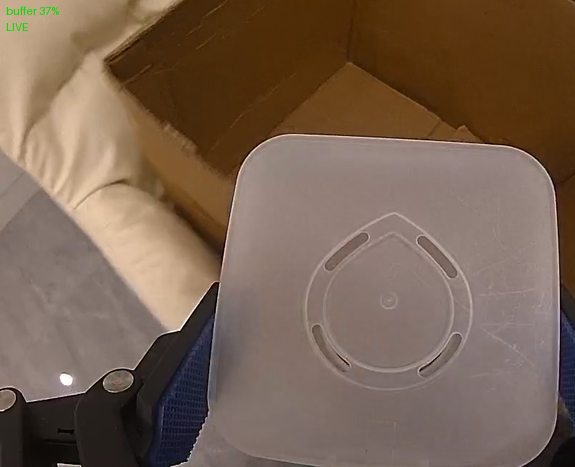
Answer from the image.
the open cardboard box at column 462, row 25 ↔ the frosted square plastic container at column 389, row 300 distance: 348 mm
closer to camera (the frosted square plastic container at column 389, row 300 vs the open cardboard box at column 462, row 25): the frosted square plastic container
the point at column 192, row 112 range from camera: 340 mm
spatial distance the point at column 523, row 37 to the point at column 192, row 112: 281 mm
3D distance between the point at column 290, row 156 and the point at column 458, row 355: 58 mm
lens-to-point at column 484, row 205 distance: 92 mm
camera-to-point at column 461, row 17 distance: 338 mm
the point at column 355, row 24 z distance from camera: 434 mm
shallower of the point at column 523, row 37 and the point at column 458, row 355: the point at column 458, row 355
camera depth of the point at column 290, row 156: 102 mm
